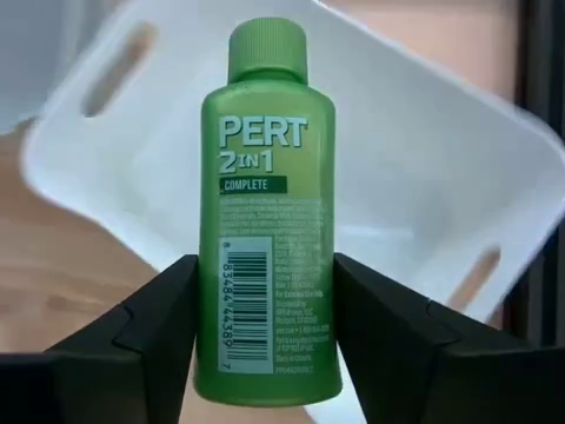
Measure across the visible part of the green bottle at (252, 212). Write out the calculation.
Actual span ≈ 3.2 cm
Edge pixels: (201, 212), (333, 212)
Apparent span = 333 - 201 = 132 px
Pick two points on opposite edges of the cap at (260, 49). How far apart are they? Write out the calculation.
Actual span ≈ 2.0 cm
Edge pixels: (230, 49), (306, 50)
Apparent span = sqrt((306 - 230)^2 + (50 - 49)^2) = 76 px
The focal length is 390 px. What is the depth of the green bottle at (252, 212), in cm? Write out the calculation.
Distance = focal length * actual span / apparent span = 390 * 3.2 / 132 = 9.5 cm
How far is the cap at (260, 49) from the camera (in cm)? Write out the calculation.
Distance = focal length * actual span / apparent span = 390 * 2.0 / 76 = 10.3 cm
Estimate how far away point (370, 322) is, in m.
0.080
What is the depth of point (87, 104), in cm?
19.2
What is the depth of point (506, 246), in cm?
15.3
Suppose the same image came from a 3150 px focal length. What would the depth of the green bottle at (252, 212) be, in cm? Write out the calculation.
Distance = focal length * actual span / apparent span = 3150 * 3.2 / 132 = 76.4 cm
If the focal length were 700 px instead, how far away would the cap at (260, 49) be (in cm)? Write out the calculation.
Distance = focal length * actual span / apparent span = 700 * 2.0 / 76 = 18.4 cm
